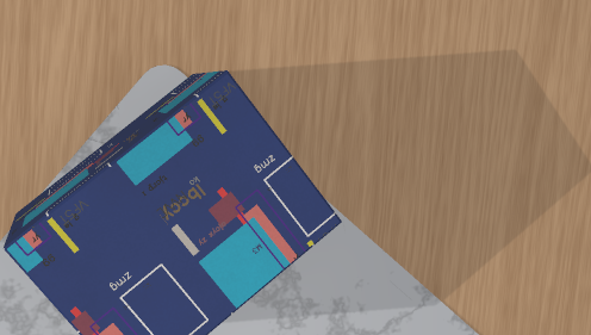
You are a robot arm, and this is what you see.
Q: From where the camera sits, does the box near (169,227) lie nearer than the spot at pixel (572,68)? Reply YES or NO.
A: YES.
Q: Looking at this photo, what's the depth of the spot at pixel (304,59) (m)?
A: 0.361
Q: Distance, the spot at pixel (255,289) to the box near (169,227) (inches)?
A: 1.4
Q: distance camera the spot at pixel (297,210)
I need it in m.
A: 0.284
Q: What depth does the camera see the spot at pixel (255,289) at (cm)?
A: 28.3
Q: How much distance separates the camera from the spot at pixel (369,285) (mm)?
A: 377
